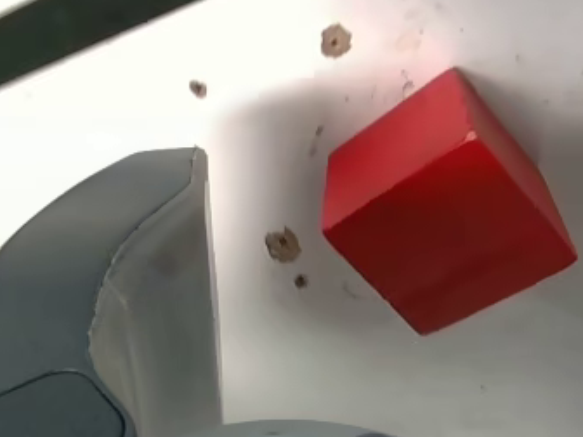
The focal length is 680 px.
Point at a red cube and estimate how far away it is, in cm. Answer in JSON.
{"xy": [445, 202], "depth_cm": 14.5}
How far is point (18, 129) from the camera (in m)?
0.205
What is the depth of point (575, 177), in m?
0.178
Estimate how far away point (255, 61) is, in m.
0.178
